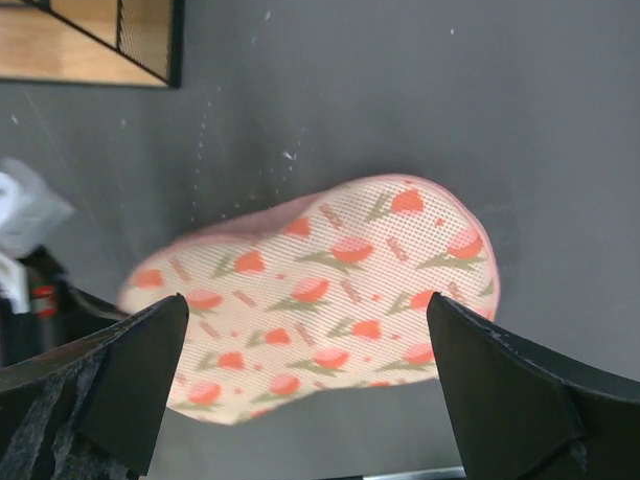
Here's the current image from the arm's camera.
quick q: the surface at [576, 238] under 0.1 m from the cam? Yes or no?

no

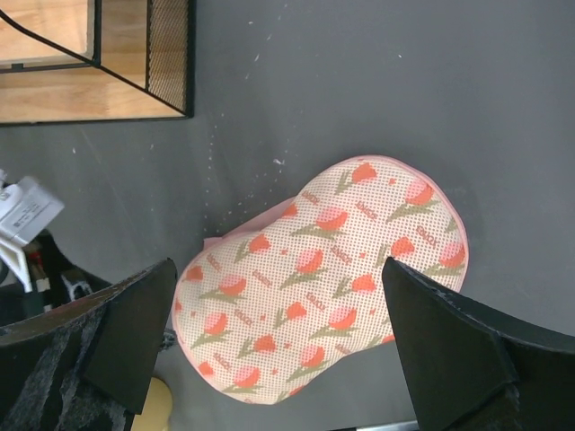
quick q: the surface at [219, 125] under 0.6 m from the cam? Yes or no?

yes

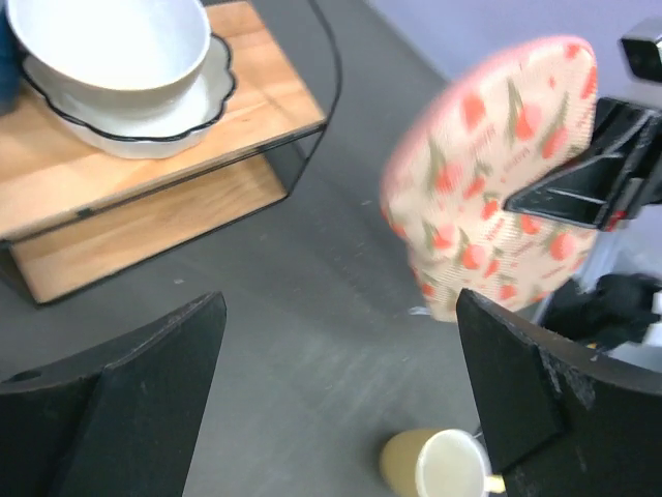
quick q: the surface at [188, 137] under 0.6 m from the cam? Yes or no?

yes

